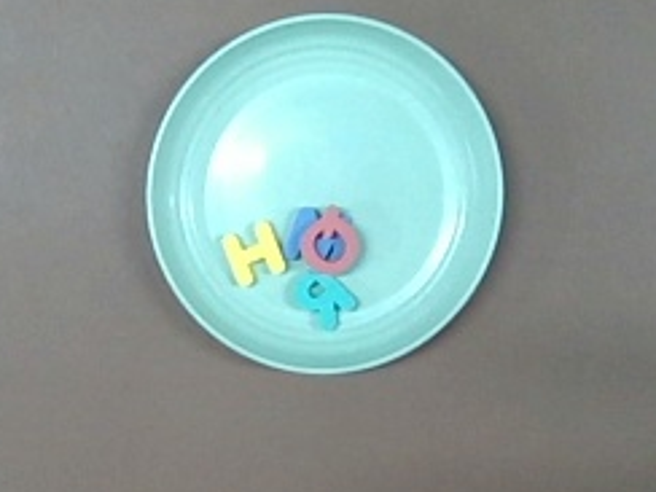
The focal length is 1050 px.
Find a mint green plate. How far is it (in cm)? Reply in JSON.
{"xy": [326, 108], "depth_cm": 59.9}
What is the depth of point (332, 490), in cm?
63.7
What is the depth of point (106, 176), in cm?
61.8
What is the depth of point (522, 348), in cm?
61.6
